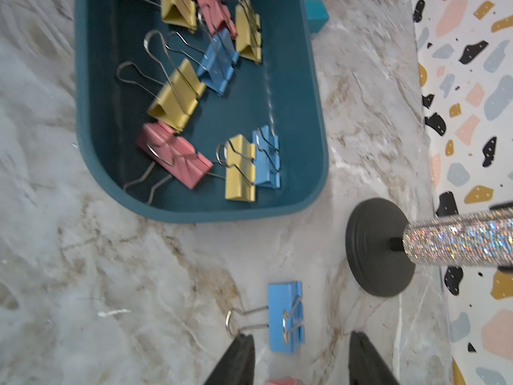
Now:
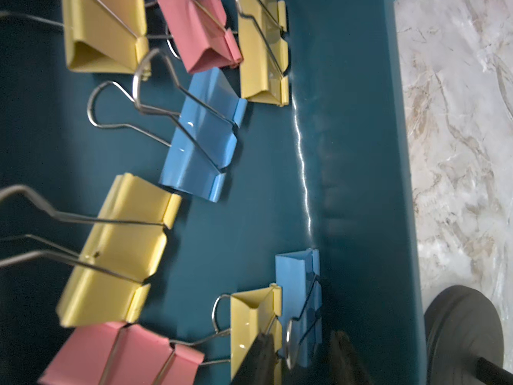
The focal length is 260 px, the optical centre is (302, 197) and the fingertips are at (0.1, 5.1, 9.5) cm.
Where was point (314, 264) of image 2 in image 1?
[275, 143]
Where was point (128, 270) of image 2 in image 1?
[179, 105]
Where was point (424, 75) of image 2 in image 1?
[344, 71]
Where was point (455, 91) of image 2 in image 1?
[366, 84]
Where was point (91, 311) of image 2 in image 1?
[161, 111]
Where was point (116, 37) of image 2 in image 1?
[184, 9]
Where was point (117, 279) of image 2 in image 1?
[175, 105]
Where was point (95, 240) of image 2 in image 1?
[163, 92]
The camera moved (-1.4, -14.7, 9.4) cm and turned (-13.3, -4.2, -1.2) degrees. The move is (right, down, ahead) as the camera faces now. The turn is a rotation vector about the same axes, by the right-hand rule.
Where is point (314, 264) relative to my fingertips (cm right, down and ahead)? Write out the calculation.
Match in image 1: (275, 143)
Lens distortion: small
With the camera's turn undone = (275, 143) rotated by (13.3, 4.2, 1.2) degrees = (295, 76)
Shift in y = 76 - 264 = -188 px
Pixels from centre = 76 - 197 = -121 px
Depth = (focal length * move down - pixels from centre * move ahead) / shift = (260 * (-14.7) - (-121) * 9.4) / (-188) = (-3822 - (-1137.4)) / (-188) = -2684.6 / (-188) = 14.3 cm
Right of the camera ≈ 0.7 cm
Down from the camera ≈ 3.4 cm
Offset = (right, down, depth) - fingertips = (0.7, 3.4, 14.3) - (0.1, 5.1, 9.5) = (0.6, -1.7, 4.8) cm
Between the fingers? no
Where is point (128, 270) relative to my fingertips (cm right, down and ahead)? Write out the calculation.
Match in image 1: (179, 105)
Lens distortion: small
With the camera's turn undone = (179, 105) rotated by (13.3, 4.2, 1.2) degrees = (191, 31)
Shift in y = 31 - 270 = -239 px
Pixels from centre = 31 - 197 = -166 px
Depth = (focal length * move down - pixels from centre * move ahead) / shift = (260 * (-14.7) - (-166) * 9.4) / (-239) = (-3822 - (-1560.4)) / (-239) = -2261.6 / (-239) = 9.5 cm
Right of the camera ≈ -6.3 cm
Down from the camera ≈ 2.5 cm
Offset = (right, down, depth) - fingertips = (-6.3, 2.5, 9.5) - (0.1, 5.1, 9.5) = (-6.4, -2.6, 0.0) cm
Between the fingers? no
